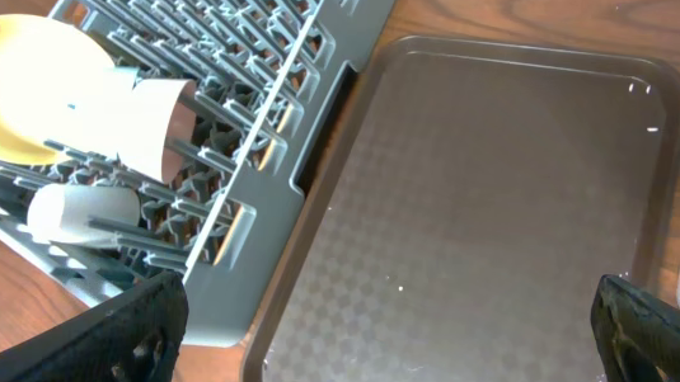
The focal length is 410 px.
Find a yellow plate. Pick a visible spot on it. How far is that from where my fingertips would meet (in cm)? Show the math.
Where the fingertips would meet: at (383, 310), depth ≈ 9.5 cm
Yellow plate: at (38, 51), depth ≈ 51.0 cm
Ahead = object depth − fingertip depth = 51.0 − 9.5 = 41.5 cm
Right of the fingertips ≈ -43.1 cm
Down from the fingertips ≈ -17.0 cm
Distance = √(ahead² + right² + down²) = √(41.5² + (-43.1)² + (-17.0)²) = 62.2 cm
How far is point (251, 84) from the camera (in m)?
0.484
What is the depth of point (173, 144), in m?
0.408
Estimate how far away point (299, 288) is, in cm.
40.0
